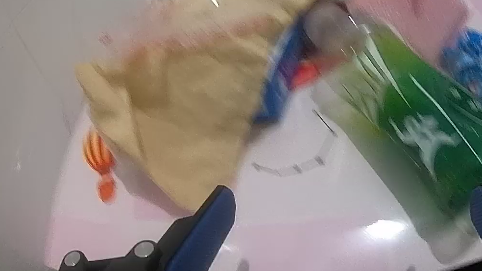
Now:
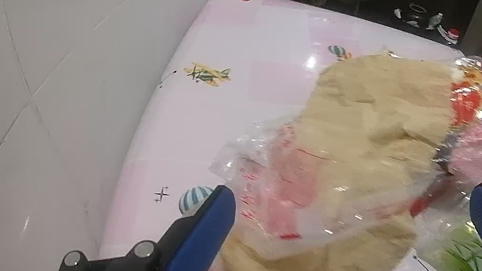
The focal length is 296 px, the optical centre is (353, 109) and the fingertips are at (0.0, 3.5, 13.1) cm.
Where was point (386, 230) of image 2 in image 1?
[229, 54]
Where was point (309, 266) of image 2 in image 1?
[148, 86]
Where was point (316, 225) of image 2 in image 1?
[149, 43]
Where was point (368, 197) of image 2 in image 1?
[205, 20]
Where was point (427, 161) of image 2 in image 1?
out of view
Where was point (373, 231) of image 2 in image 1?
[215, 55]
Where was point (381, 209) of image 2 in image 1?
[216, 28]
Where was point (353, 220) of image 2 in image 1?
[186, 39]
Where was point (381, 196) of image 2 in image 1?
[218, 18]
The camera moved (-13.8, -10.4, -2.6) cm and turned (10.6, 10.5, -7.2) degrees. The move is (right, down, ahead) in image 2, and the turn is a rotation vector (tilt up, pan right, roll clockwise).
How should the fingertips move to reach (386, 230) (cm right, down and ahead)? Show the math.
Match in image 1: (229, 54)
Lens distortion: significant, but it mostly cancels in the depth
With the camera's turn undone = (229, 54) rotated by (-10.6, -10.5, 7.2) degrees = (168, 87)
Disparity in x = 168 - 386 = -218 px
Pixels from centre = 168 - 353 = -185 px
Depth = (focal length * move right - pixels from centre * move ahead) / disparity = (296 * (-13.8) - (-185) * (-2.6)) / (-218) = (-4084.8 - 481) / (-218) = -4565.8 / (-218) = 20.9 cm
Right of the camera ~ 2.4 cm
Down from the camera ~ 9.1 cm
From the fingertips = (right, down, depth) - fingertips = (2.4, 9.1, 20.9) - (0.0, 3.5, 13.1) = (2.4, 5.6, 7.8) cm
Between the fingers? no
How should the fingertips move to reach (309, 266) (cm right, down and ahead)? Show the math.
Match in image 1: (148, 86)
Lens distortion: too large to triangulate
Estimated depth ~ 16.5 cm
Right of the camera ~ -2.8 cm
Down from the camera ~ 9.9 cm
From the fingertips = (right, down, depth) - fingertips = (-2.8, 9.9, 16.5) - (0.0, 3.5, 13.1) = (-2.8, 6.4, 3.4) cm
Between the fingers? no
